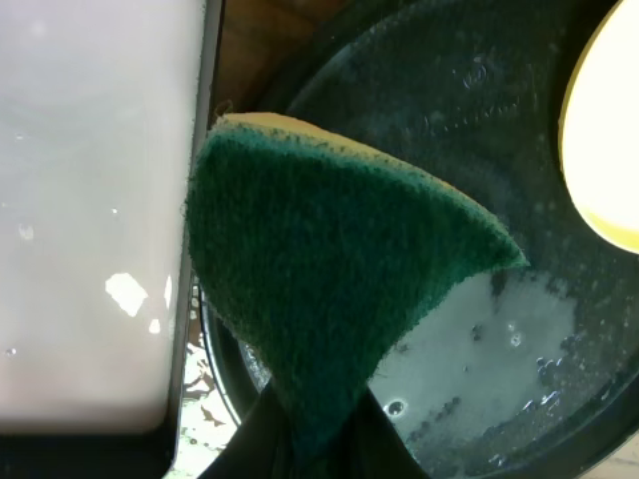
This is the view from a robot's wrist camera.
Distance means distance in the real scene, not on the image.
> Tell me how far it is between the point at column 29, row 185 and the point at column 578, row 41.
29.6 centimeters
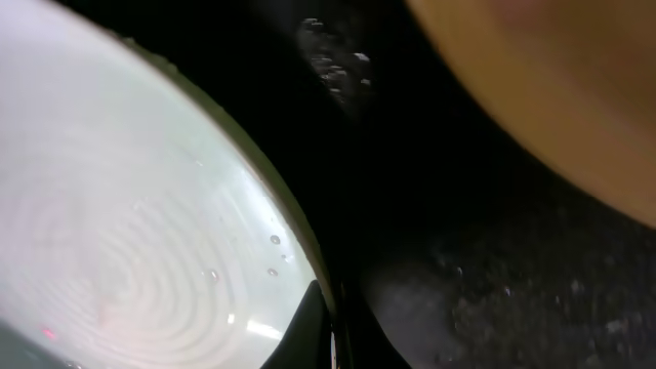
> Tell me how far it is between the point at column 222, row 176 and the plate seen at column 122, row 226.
4.4 centimeters
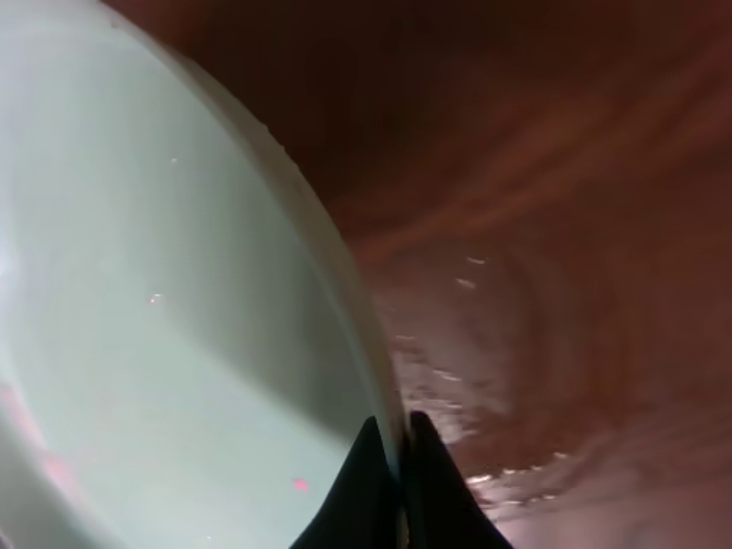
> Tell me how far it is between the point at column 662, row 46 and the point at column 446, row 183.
12.3 centimeters
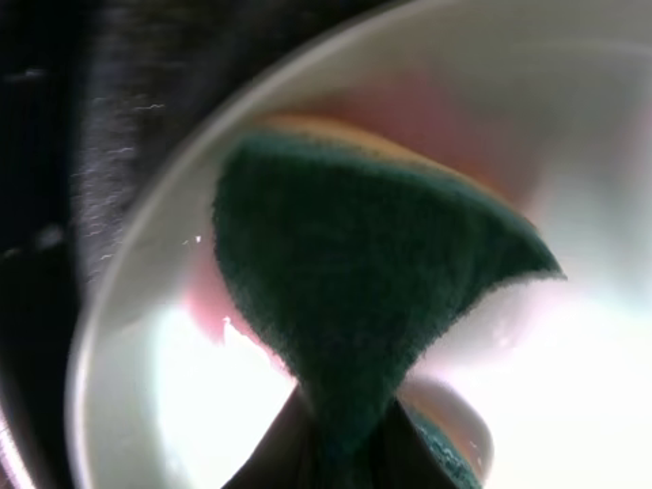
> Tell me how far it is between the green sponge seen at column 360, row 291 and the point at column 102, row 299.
5.5 centimeters
